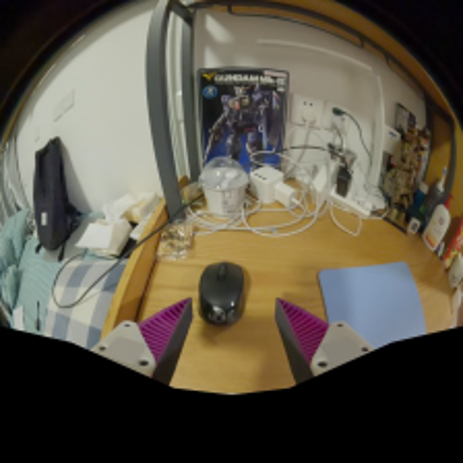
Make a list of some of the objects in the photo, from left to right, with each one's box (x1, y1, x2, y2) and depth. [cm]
- black computer mouse: [198, 263, 244, 325], 22.7 cm
- Gundam model box: [198, 68, 289, 172], 32.7 cm
- white power adapter: [250, 165, 283, 205], 37.5 cm
- white power adapter: [275, 182, 300, 209], 37.2 cm
- white wall socket: [291, 93, 325, 126], 36.2 cm
- white power adapter: [302, 105, 316, 126], 36.9 cm
- white wall socket: [322, 101, 351, 134], 37.1 cm
- white power strip: [331, 186, 370, 219], 37.7 cm

